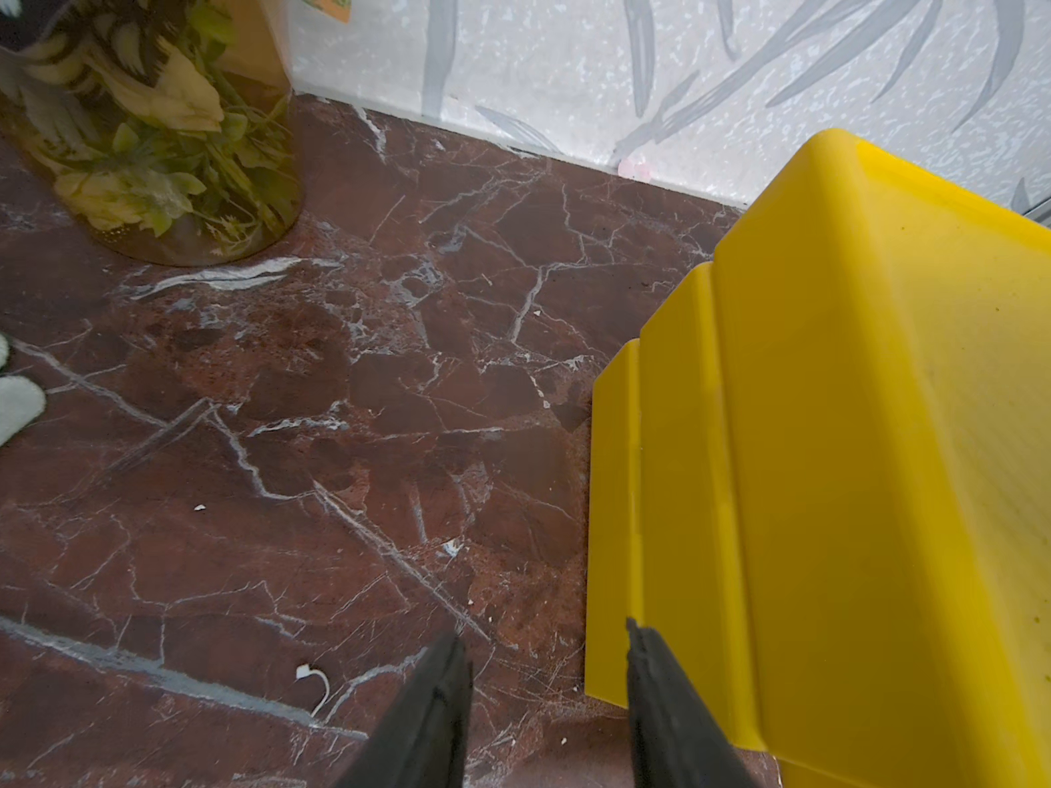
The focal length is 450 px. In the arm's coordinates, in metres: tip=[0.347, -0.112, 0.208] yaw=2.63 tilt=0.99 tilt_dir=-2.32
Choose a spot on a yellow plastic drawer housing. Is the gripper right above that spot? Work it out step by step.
Yellow plastic drawer housing: at (890, 449)
Going straight down, the gripper lands at: (435, 650)
Offset right in the image ≈ 0.091 m
Offset up in the image ≈ 0.045 m
Image right, in the arm's axes = (cos(yaw), sin(yaw)) = (cos(2.63), sin(2.63)) = (-0.872, 0.490)
Image up, in the arm's axes = (-sin(yaw), cos(yaw)) = (-0.490, -0.872)
Move = offset right × image right + offset up × image up = 0.091 × (-0.872, 0.490) + 0.045 × (-0.490, -0.872) = (-0.101, 0.005) m
Target = tip + move = (0.347, -0.112) + (-0.101, 0.005) = (0.246, -0.107) m
Length of the move = √((-0.101)² + 0.005²) = 0.101 m
Lined up (within 0.02 m)? 0.101 ≥ 0.02, so no
